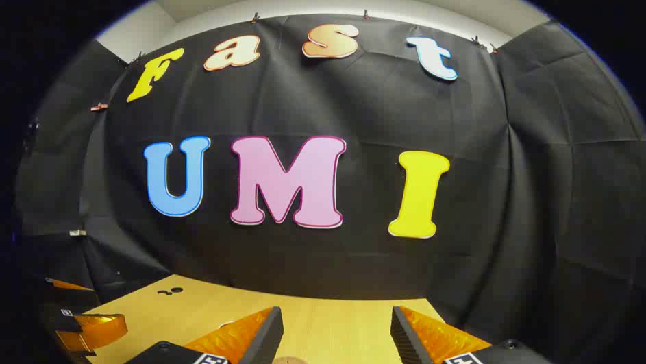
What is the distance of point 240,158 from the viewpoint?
67.1cm

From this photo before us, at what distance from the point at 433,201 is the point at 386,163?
206 mm

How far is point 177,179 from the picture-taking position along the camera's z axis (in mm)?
680

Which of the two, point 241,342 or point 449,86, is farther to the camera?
point 449,86

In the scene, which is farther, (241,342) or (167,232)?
(167,232)

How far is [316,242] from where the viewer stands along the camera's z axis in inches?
26.23

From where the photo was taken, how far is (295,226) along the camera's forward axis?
2.192ft

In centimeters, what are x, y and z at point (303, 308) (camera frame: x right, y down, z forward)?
(-6.7, 46.1, 60.4)

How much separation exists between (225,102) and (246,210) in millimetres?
434

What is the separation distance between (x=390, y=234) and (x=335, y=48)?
760 millimetres

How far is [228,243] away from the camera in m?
0.69

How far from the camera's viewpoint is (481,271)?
23.94 inches

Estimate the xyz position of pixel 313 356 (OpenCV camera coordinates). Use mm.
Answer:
(-27, 434, 343)

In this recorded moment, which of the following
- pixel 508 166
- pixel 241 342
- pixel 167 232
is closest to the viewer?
pixel 241 342

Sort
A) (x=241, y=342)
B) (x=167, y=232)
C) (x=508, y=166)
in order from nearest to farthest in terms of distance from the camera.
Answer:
(x=241, y=342) → (x=508, y=166) → (x=167, y=232)

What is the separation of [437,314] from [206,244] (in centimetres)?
84.7

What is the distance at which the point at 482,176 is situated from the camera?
626 millimetres

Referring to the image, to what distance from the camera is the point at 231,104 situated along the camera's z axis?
2.202ft

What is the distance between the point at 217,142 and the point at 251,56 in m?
0.39

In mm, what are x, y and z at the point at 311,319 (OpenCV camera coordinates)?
(-39, 455, 527)

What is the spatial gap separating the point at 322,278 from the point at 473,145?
0.74 meters

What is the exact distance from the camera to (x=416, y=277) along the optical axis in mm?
638
